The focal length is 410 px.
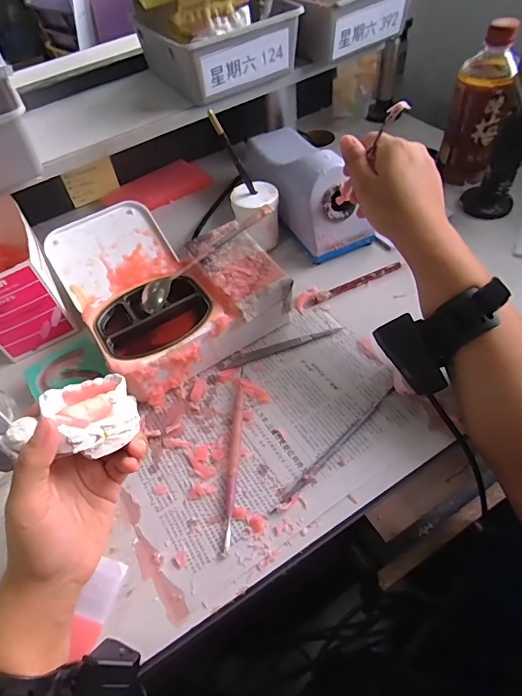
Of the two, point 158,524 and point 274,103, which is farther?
point 274,103

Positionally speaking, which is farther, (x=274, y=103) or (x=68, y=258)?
(x=274, y=103)

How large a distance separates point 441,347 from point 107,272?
1.168ft

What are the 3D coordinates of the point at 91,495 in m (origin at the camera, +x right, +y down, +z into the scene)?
(-0.121, 0.106, 0.290)

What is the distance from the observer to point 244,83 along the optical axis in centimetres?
49.2

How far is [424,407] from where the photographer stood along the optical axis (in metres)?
0.38

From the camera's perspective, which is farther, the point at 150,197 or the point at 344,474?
the point at 150,197

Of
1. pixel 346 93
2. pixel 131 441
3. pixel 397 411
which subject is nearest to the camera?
pixel 131 441

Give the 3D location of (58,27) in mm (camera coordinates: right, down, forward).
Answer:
(-402, -635, 826)

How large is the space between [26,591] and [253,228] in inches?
16.25

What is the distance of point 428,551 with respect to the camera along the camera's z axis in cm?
39.1

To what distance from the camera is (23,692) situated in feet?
0.74

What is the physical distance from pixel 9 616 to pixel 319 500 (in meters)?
0.22

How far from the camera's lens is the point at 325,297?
0.47m

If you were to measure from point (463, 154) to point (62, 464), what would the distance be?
59.6 cm

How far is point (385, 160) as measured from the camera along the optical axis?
0.35 meters

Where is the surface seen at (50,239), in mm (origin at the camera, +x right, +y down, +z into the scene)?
(-235, -121, 459)

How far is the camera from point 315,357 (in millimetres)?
426

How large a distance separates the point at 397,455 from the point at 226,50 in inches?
17.99

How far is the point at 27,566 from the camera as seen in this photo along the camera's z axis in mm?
236

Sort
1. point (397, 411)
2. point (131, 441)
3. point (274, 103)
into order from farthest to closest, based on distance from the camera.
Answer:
point (274, 103) > point (397, 411) > point (131, 441)

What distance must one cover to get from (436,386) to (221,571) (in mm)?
231

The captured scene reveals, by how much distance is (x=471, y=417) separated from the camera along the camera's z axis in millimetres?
350
